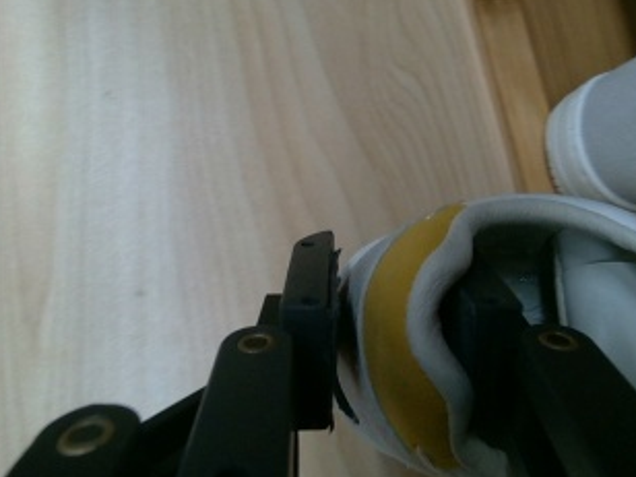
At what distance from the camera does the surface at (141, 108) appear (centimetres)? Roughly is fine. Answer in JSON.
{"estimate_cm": 19}
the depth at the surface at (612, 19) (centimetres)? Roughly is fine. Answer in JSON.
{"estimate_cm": 21}
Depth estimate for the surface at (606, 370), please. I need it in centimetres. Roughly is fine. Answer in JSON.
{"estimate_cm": 6}
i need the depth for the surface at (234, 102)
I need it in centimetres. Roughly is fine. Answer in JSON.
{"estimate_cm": 19}
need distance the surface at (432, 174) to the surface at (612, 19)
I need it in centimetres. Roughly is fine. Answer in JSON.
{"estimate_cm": 13}
